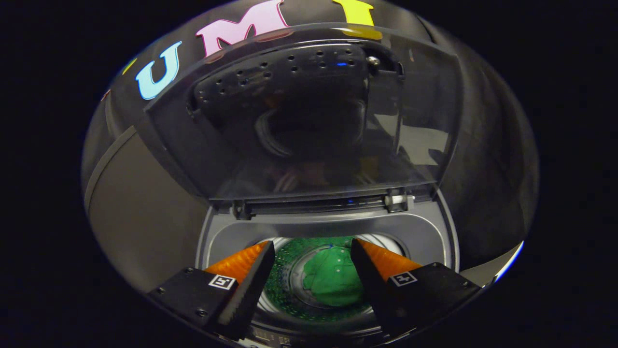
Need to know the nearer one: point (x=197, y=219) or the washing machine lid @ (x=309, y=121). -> The washing machine lid @ (x=309, y=121).
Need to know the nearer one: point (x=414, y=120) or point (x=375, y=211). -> Point (x=414, y=120).
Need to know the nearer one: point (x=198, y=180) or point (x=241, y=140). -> Point (x=241, y=140).
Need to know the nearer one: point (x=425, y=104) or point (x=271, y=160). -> Point (x=425, y=104).
